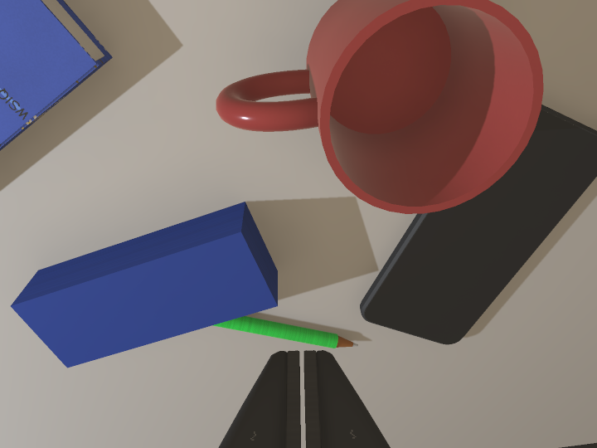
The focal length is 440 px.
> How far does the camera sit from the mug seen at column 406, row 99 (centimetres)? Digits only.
20.9
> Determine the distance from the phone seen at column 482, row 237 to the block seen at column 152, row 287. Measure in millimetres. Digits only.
182
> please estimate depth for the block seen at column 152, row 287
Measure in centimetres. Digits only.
22.7
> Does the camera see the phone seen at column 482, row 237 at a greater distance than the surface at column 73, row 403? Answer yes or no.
no
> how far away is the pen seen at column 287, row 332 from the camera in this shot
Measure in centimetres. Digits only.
27.8
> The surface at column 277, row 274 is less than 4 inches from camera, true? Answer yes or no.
no
